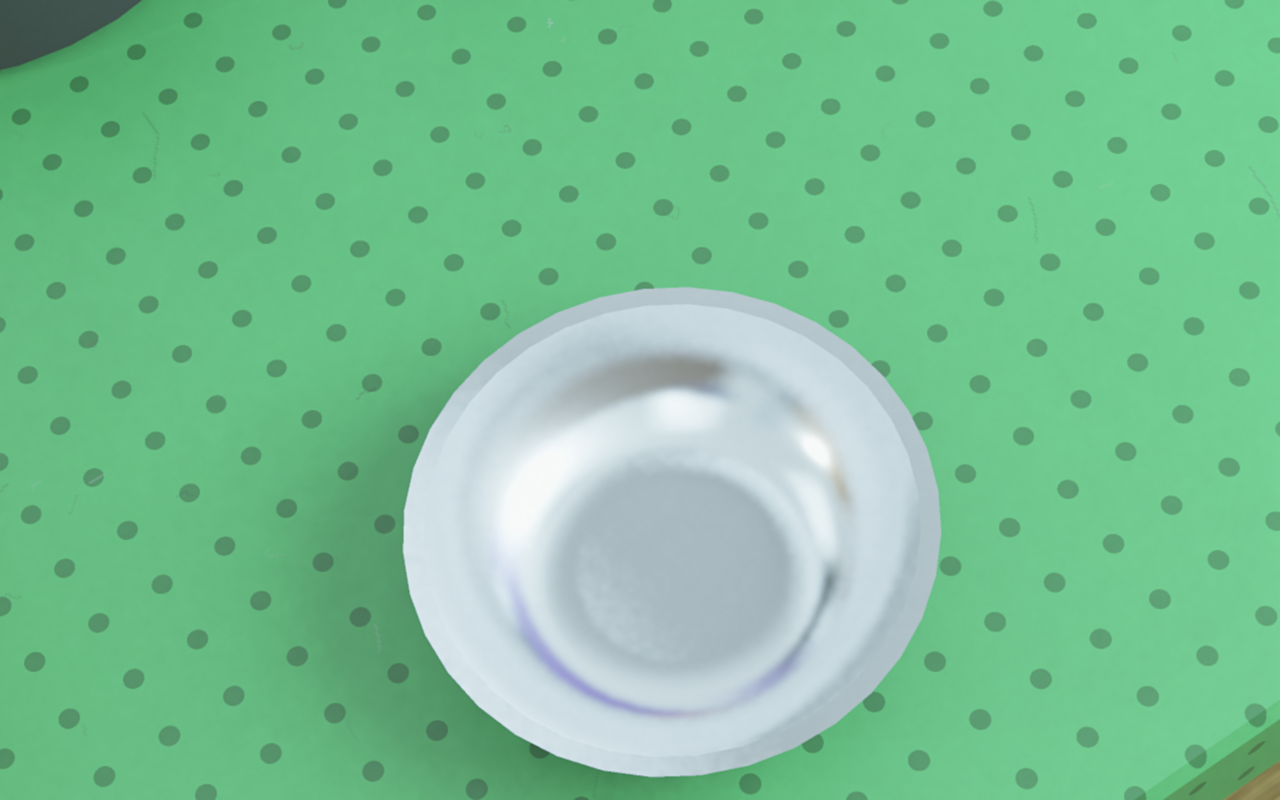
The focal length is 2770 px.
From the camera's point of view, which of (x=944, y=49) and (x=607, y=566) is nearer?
(x=607, y=566)

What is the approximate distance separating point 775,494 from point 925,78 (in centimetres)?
8.4

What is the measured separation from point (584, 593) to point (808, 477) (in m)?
0.039

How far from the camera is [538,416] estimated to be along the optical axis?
433 mm

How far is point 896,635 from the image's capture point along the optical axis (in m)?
0.401

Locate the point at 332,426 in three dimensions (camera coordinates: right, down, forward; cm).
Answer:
(-5.0, 0.4, 44.7)

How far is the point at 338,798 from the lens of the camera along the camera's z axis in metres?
0.418

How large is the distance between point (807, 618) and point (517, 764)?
49 mm

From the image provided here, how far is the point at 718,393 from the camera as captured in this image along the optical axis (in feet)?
1.430

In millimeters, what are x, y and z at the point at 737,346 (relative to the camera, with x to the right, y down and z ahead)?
(15, -8, 432)

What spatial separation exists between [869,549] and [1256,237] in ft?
0.291

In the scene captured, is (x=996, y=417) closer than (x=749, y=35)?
Yes

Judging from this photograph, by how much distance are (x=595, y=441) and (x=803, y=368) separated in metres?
0.035

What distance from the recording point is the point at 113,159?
0.473 metres

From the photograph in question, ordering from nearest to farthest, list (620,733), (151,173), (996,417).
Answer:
1. (620,733)
2. (996,417)
3. (151,173)

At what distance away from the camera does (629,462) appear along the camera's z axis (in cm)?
43.7

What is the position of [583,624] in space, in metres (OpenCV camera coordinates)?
(-0.009, 0.034, 0.424)

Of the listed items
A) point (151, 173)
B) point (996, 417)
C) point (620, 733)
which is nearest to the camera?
point (620, 733)

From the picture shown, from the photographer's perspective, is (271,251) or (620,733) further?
(271,251)

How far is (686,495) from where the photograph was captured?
0.433 meters

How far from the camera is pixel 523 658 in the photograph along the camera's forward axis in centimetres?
41.8

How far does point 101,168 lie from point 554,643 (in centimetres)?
12.1

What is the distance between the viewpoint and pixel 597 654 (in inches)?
16.61
